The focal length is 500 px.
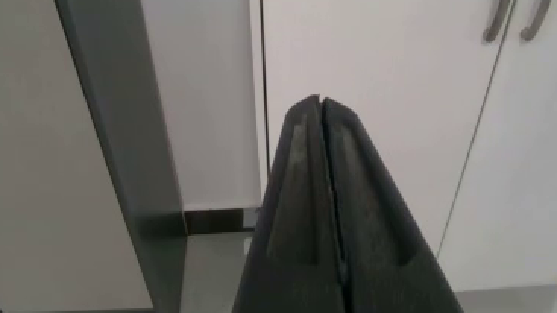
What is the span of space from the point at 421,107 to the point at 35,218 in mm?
492

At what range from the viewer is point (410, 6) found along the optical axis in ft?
1.555

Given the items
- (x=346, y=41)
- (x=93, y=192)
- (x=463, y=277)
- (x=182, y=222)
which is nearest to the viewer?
(x=346, y=41)

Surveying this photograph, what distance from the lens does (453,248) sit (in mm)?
728

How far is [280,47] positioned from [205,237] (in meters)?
0.638

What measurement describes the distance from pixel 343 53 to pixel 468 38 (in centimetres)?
12.9

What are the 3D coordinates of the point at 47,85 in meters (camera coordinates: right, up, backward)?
(-0.236, 0.073, -0.504)

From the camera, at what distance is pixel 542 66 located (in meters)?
0.530

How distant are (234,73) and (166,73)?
111mm

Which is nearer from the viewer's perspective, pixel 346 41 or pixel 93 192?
pixel 346 41

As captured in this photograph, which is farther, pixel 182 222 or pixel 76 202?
pixel 182 222

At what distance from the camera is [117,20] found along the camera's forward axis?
1.959ft

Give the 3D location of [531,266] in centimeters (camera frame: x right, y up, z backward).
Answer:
(40.0, -17.3, -78.2)

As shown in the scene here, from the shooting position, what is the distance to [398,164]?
23.77 inches

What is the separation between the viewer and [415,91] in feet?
1.769

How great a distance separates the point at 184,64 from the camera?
2.615ft

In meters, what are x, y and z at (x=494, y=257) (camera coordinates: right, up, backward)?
(0.328, -0.153, -0.757)

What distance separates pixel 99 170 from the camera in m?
0.587

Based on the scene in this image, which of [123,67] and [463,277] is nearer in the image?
[123,67]

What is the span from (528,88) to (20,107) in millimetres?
554

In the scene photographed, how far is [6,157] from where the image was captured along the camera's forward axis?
56.1 cm

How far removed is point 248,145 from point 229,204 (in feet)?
0.536

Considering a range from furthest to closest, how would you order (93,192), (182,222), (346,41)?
(182,222), (93,192), (346,41)
